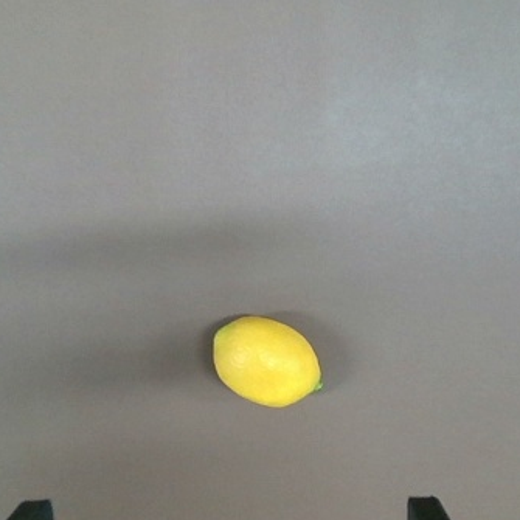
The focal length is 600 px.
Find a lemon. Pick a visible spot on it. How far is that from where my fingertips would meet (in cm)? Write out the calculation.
Where the fingertips would meet: at (232, 506), depth ≈ 16.4 cm
Lemon: at (264, 360), depth ≈ 43.4 cm
Ahead = object depth - fingertip depth = 43.4 - 16.4 = 27.0 cm
Right of the fingertips ≈ 0.5 cm
Down from the fingertips ≈ -0.7 cm
Straight-line distance = √(ahead² + right² + down²) = √(27.0² + 0.5² + (-0.7)²) = 27.0 cm
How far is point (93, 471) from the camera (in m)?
0.511
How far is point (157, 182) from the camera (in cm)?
46.1
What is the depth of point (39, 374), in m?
0.497
